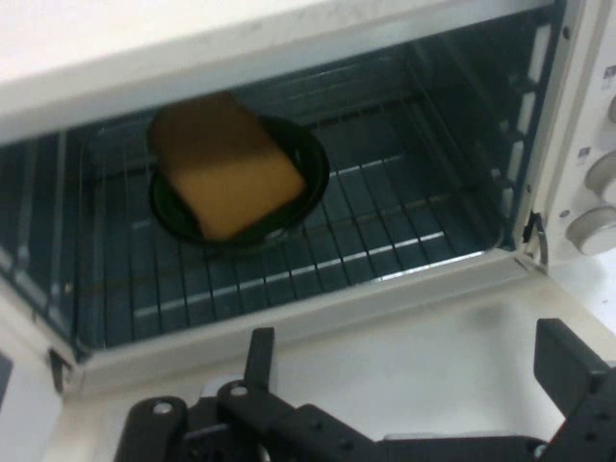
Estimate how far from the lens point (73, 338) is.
47.4 centimetres.
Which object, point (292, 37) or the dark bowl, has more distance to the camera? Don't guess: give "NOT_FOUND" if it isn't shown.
The dark bowl.
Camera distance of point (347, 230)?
54.4 centimetres.
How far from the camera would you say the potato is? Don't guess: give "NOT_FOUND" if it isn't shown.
NOT_FOUND
